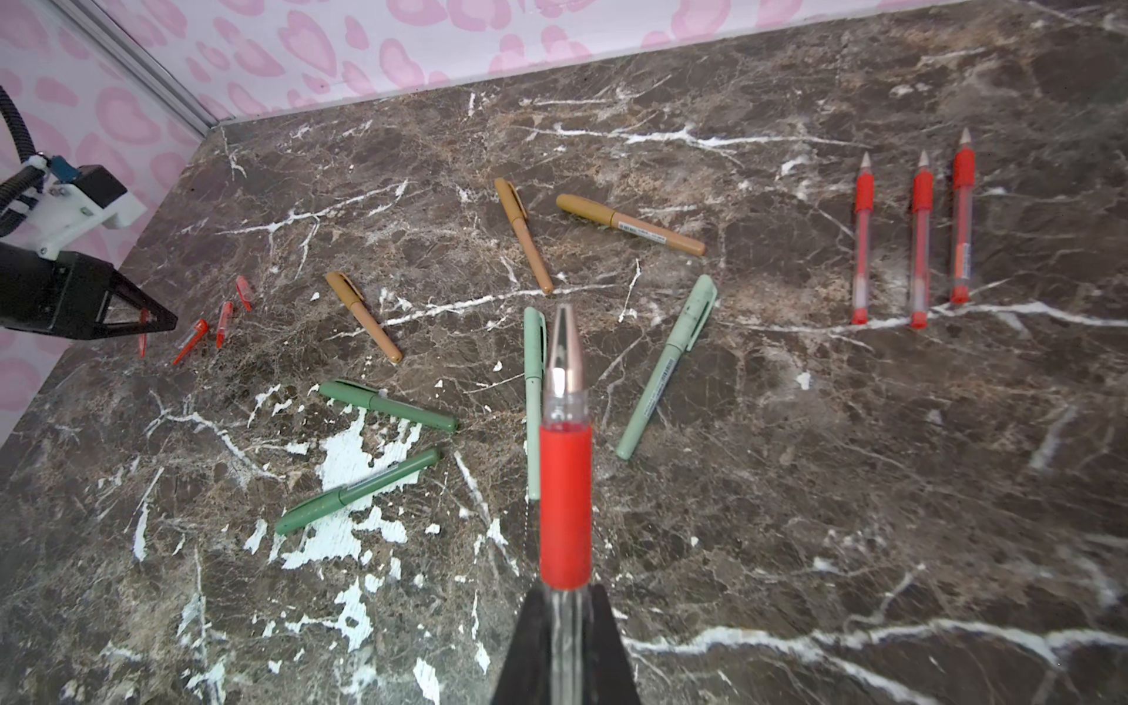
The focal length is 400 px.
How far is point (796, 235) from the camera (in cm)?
29.5
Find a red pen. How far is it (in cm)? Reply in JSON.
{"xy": [965, 157], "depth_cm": 27.5}
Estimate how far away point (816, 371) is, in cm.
25.6
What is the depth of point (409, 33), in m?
0.491
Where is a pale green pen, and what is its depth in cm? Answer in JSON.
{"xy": [534, 319], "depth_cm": 31.4}
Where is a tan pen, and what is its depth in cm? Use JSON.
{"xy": [573, 204], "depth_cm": 34.9}
